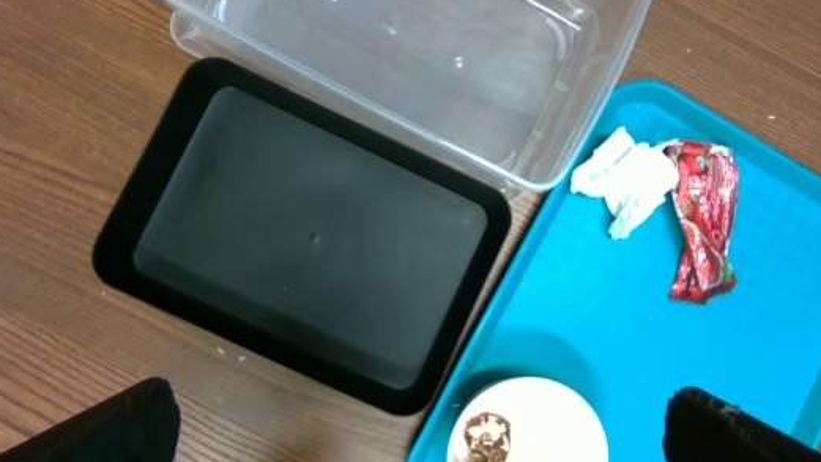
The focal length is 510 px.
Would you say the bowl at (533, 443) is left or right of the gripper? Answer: Pretty sure it's right.
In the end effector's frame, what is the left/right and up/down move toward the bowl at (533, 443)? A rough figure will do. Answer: It's 0.09 m right and 0.26 m down.
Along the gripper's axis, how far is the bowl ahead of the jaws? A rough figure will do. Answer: The bowl is 0.22 m ahead.
